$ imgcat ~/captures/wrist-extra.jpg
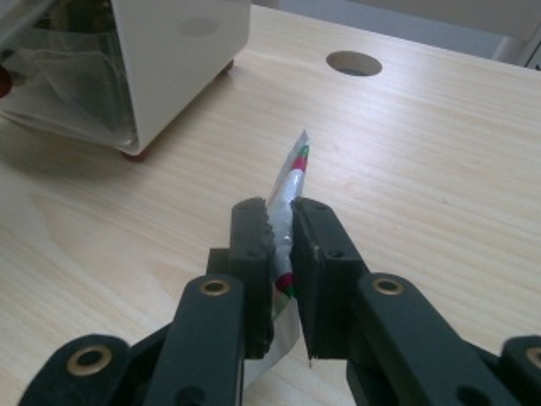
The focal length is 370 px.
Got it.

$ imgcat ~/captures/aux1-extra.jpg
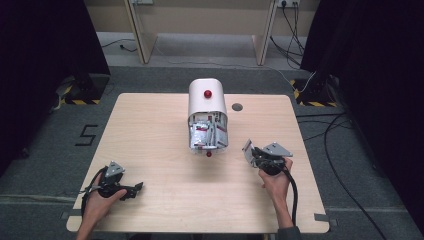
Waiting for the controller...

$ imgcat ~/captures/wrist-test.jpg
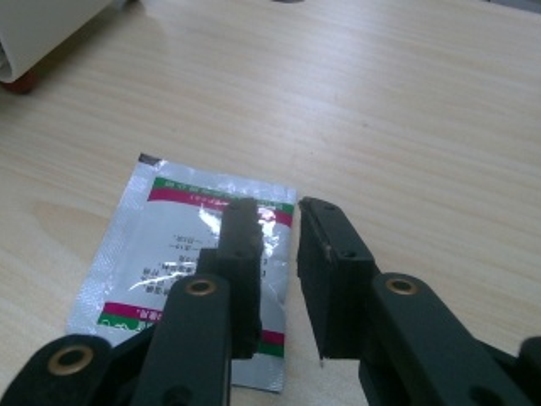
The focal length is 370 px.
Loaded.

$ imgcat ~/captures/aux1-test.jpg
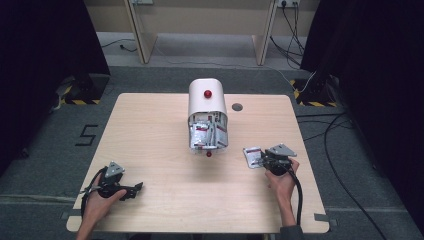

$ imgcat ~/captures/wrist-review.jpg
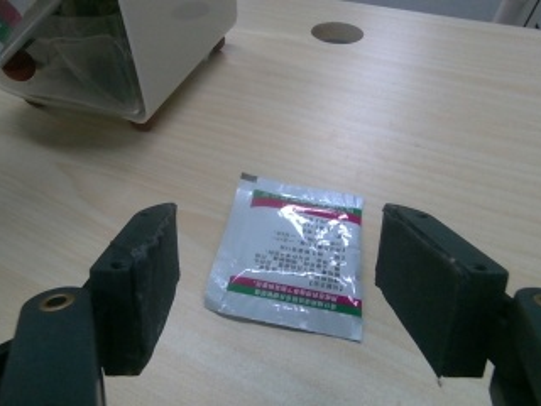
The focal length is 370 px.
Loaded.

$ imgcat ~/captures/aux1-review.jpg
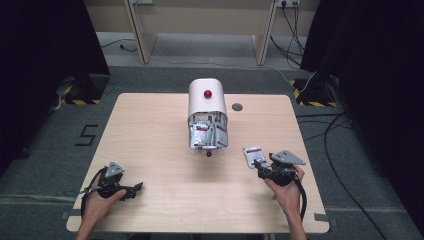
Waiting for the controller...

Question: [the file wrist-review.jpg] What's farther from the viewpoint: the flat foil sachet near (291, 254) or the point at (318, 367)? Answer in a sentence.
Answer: My answer is the flat foil sachet near (291, 254).

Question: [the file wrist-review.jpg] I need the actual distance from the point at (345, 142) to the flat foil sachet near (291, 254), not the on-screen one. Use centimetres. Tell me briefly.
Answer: Just about 10.2 centimeters.

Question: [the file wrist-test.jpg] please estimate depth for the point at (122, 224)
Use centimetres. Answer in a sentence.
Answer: That's 13.2 centimeters.

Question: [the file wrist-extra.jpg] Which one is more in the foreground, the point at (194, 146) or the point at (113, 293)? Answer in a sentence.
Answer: The point at (113, 293) is nearer the lens.

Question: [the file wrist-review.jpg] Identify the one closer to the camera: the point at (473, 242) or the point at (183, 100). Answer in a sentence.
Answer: I'd say the point at (473, 242).

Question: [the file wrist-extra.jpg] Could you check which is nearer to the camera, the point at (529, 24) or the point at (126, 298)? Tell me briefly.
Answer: The point at (126, 298), I think.

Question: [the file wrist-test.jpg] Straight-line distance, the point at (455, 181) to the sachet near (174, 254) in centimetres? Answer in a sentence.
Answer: It comes to 13.9 centimeters.

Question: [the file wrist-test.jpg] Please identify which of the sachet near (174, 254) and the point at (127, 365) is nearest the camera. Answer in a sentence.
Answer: The point at (127, 365) is closer to the camera.

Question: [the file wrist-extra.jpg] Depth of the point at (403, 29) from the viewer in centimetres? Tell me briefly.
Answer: Approximately 191.9 centimeters.

